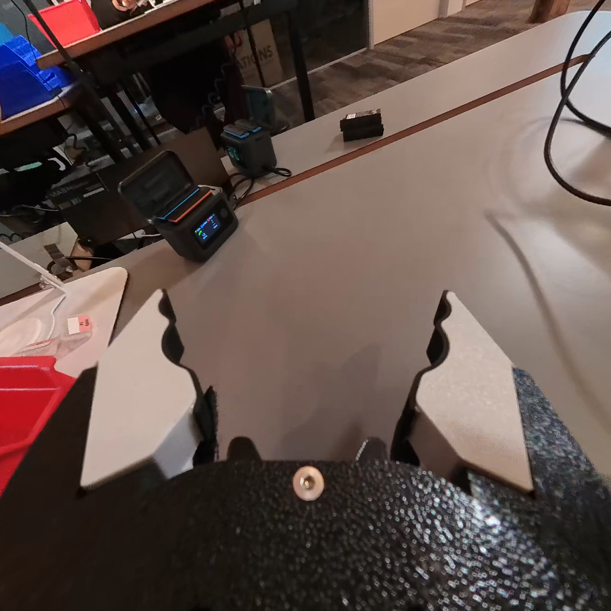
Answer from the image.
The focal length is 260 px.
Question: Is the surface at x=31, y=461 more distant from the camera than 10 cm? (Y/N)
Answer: N

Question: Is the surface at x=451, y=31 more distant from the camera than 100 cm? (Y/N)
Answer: Y

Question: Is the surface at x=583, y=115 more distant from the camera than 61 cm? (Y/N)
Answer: N

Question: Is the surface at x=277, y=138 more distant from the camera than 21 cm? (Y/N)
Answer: Y

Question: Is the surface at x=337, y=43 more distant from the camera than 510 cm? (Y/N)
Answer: N

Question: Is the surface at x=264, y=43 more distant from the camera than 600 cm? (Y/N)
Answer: N

